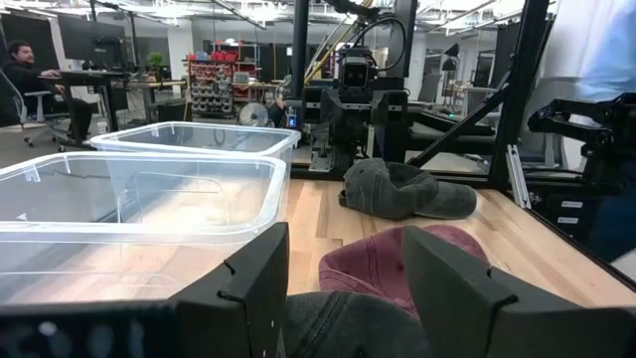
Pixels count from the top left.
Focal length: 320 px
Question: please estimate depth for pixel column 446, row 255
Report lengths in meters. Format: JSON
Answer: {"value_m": 0.083}

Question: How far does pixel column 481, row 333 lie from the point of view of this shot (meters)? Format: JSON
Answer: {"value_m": 0.066}

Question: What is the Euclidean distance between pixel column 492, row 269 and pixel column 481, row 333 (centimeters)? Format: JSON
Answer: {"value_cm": 1.6}

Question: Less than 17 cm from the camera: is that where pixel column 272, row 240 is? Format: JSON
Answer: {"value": true}

